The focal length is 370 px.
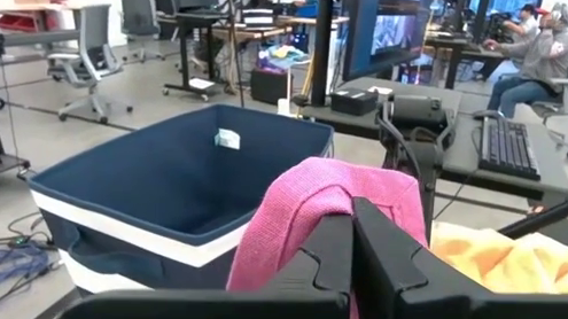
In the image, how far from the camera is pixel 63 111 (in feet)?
13.057

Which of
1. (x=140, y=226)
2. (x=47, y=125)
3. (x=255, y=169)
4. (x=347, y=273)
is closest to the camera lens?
(x=347, y=273)

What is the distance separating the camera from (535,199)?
840mm

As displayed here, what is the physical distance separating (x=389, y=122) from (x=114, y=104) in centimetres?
444.0

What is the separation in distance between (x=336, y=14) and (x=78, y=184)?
829 millimetres

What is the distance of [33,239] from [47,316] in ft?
2.210

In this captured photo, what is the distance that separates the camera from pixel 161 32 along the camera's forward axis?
5768mm

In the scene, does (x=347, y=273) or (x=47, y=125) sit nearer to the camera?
(x=347, y=273)

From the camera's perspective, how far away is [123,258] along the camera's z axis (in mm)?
435

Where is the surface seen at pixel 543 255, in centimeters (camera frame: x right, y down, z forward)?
(40.1, 14.8, 53.7)

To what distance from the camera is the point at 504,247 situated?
556 mm

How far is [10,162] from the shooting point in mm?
2926

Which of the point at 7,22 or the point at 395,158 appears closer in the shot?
the point at 395,158

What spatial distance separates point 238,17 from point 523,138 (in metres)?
3.707

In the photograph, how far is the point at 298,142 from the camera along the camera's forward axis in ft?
2.295

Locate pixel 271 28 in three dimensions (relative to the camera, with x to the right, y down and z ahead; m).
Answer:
(-0.130, -1.466, 4.158)

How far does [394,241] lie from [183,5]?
4351 millimetres

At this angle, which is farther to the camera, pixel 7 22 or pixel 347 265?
pixel 7 22

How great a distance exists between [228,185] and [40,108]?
13.815 ft

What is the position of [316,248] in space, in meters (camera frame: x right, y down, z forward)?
(0.007, 0.018, 0.074)

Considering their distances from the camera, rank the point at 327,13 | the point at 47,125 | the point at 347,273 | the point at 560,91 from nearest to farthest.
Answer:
the point at 347,273 < the point at 327,13 < the point at 560,91 < the point at 47,125

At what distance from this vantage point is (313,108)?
117.4 centimetres

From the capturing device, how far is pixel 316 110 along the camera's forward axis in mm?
1164
